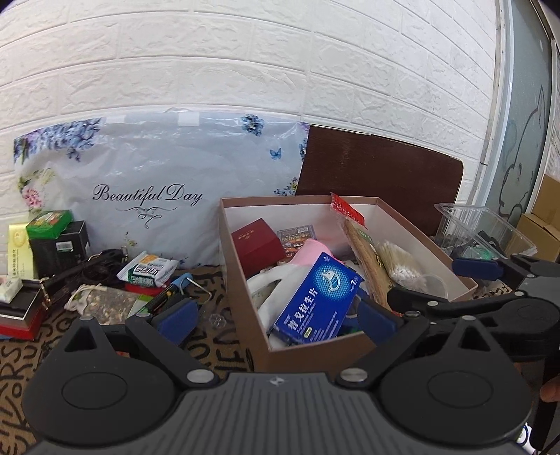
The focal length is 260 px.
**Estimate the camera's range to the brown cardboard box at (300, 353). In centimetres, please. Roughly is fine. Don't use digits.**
Nineteen centimetres.

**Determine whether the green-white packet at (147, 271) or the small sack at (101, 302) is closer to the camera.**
The small sack.

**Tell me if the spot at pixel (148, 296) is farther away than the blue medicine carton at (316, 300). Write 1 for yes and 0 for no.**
1

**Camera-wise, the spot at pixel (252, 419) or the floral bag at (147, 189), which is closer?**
The spot at pixel (252, 419).

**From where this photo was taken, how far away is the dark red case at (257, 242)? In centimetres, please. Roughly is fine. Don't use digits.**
Thirty-four centimetres.

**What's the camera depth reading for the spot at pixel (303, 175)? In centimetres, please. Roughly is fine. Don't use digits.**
Forty-two centimetres.

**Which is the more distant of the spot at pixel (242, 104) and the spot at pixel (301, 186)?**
The spot at pixel (301, 186).

